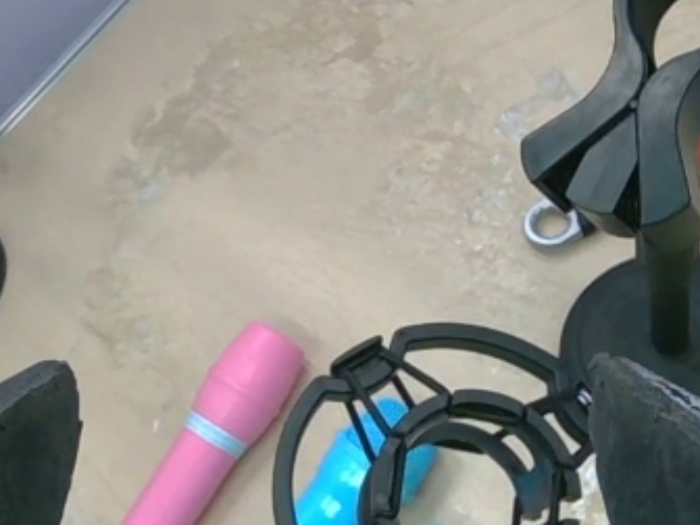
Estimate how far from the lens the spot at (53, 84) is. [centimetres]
72.1
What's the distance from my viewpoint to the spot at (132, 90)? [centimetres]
68.1
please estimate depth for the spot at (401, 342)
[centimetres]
25.3
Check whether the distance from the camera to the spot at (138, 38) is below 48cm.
no
